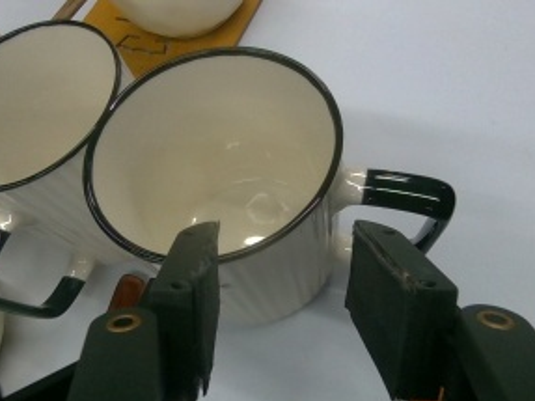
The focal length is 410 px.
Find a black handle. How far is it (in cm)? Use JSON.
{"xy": [412, 193], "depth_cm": 12.9}
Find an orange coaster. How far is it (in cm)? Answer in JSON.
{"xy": [146, 49], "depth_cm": 29.9}
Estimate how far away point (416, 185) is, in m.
0.129
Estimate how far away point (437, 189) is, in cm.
12.8
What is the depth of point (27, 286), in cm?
23.8
